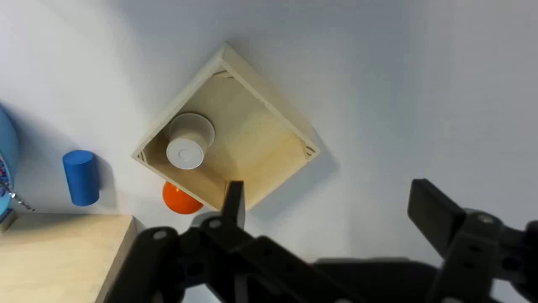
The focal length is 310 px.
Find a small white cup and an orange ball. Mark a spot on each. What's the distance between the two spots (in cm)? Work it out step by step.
Small white cup: pixel (191, 135), depth ≈ 30.2 cm
Orange ball: pixel (181, 199), depth ≈ 34.9 cm
Gap in the image plane ≈ 7.4 cm
Depth gap = 34.9 − 30.2 = 4.7 cm
Straight-line distance = √(gap in the image plane² + depth gap²) = √(7.4² + 4.7²) = 8.8 cm
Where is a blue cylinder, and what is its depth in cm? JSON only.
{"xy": [81, 179], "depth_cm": 34.6}
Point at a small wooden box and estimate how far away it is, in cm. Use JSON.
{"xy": [260, 139], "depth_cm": 35.8}
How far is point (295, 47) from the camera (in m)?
0.309
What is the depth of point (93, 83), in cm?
31.6
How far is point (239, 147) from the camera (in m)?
0.362
